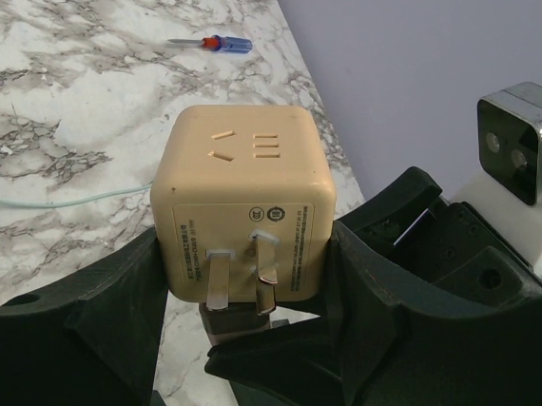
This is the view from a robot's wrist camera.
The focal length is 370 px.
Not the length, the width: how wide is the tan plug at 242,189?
5.4 cm
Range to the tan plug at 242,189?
10.7 cm
